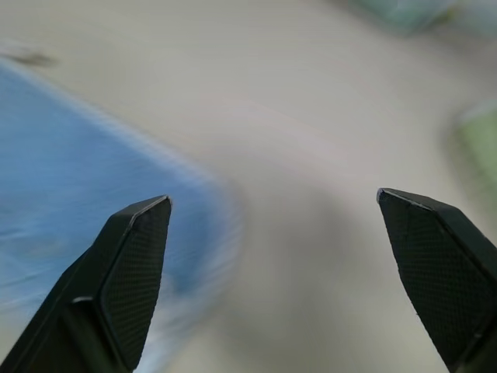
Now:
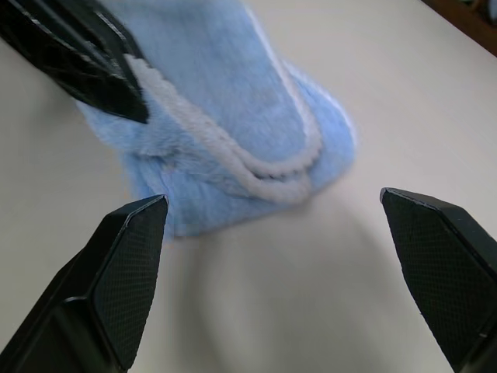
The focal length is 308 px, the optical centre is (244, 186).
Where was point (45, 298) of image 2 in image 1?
on the gripper
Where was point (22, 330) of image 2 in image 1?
on the gripper
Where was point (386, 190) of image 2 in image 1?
on the gripper
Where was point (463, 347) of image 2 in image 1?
on the gripper
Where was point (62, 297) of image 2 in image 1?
on the gripper
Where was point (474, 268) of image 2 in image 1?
on the gripper
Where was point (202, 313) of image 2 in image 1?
out of view
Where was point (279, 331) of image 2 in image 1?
out of view
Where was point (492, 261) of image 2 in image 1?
on the gripper
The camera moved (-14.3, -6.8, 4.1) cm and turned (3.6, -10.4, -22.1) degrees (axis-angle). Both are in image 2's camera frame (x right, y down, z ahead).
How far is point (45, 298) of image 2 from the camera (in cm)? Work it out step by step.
Match in image 1: it moves with the camera, so can't triangulate
Estimated depth ≈ 5.6 cm
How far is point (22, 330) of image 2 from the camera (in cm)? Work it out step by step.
Match in image 1: it moves with the camera, so can't triangulate
Estimated depth ≈ 5.2 cm
